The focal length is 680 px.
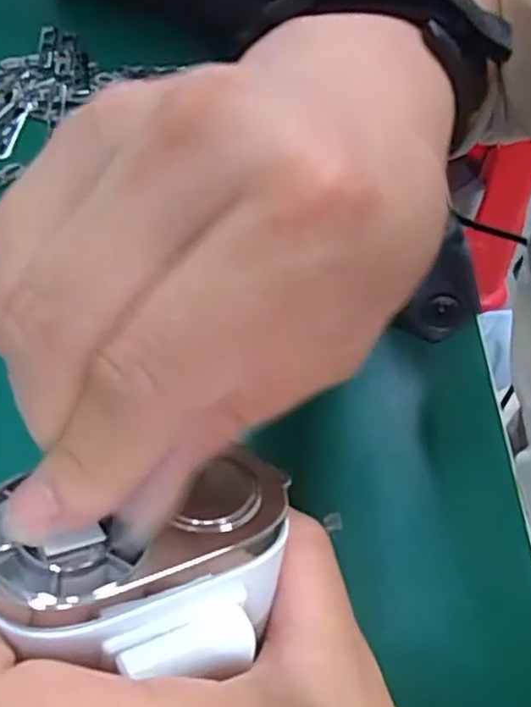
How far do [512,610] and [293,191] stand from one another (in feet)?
0.637

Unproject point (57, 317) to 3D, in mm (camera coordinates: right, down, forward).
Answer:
(-35, -6, 110)

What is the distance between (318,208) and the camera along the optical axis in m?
0.104

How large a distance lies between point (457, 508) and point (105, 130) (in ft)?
0.599

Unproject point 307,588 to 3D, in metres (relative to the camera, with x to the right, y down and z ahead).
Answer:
(0.009, 0.053, 0.154)

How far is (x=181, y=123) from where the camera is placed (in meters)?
0.108

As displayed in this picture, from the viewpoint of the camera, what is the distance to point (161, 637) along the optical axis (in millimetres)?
128

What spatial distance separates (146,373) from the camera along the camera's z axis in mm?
107

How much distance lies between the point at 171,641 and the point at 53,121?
31.4 cm

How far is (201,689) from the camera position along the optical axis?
0.379 ft

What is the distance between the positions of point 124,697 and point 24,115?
33.7 centimetres

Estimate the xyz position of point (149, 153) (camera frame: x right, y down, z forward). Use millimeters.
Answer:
(-19, -32, 108)

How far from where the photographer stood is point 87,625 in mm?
120

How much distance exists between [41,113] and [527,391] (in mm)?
286

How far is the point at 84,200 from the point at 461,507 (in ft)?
0.592

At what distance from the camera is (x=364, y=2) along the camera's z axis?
0.569 ft

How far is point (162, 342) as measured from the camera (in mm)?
107

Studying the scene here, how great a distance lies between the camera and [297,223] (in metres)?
0.105
